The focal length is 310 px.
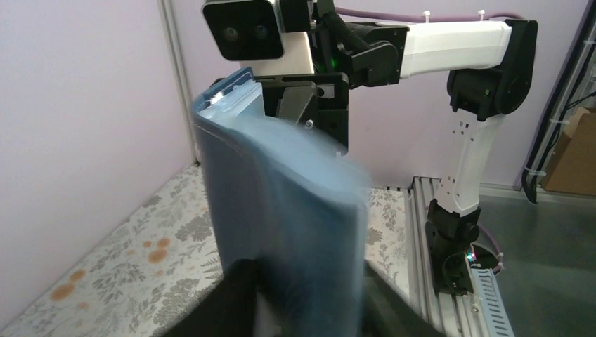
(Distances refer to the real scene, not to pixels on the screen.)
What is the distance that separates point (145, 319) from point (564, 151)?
1.03 m

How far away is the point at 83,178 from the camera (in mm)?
658

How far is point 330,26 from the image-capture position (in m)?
0.27

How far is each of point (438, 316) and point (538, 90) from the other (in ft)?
1.95

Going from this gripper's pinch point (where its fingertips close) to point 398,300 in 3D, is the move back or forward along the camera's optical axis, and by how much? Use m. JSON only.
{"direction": "back", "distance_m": 0.029}

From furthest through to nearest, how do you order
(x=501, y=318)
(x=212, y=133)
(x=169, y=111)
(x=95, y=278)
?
(x=169, y=111), (x=95, y=278), (x=501, y=318), (x=212, y=133)

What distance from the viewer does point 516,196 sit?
82.7 cm

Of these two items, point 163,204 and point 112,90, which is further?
point 163,204

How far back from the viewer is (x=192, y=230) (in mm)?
750

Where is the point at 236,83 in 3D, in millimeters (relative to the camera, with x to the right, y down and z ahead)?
(-31, -41, 150)

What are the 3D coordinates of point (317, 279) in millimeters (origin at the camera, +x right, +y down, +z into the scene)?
(5, 30, 82)

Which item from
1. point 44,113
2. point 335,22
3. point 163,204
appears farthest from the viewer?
point 163,204

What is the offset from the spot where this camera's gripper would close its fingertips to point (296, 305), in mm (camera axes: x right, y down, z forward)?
(-3, 6, -7)

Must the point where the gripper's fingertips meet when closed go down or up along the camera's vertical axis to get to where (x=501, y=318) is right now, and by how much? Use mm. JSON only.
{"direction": "down", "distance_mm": 231}

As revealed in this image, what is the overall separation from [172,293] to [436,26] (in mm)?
627

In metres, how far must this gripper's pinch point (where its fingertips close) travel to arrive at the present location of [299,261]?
0.01

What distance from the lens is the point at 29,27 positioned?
1.719 feet

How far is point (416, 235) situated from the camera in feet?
2.35

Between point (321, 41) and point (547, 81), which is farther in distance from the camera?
point (547, 81)

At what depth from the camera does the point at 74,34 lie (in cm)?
59.9

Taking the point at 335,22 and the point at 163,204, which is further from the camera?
the point at 163,204

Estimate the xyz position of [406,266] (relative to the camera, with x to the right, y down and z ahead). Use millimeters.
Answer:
(226, 208, 639)

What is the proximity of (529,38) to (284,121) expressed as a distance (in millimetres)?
371

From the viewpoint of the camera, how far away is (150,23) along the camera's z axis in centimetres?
79.0

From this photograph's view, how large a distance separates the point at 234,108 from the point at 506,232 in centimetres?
79.8

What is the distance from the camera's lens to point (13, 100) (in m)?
0.51

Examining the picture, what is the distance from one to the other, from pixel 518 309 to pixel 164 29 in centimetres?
104.9
